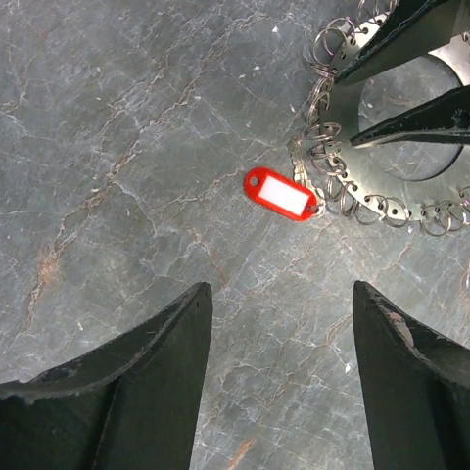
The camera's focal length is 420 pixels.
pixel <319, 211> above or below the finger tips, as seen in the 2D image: Above.
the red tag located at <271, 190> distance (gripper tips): 12 cm.
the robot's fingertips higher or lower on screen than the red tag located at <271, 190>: Lower.
